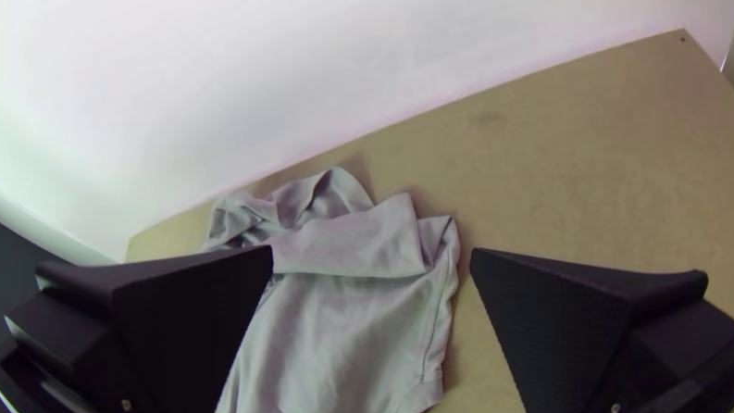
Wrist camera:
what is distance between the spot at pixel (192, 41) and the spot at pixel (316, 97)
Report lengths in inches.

6.4

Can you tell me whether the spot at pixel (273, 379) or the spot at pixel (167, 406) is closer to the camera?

spot at pixel (167, 406)

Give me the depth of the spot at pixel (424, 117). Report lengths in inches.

13.9

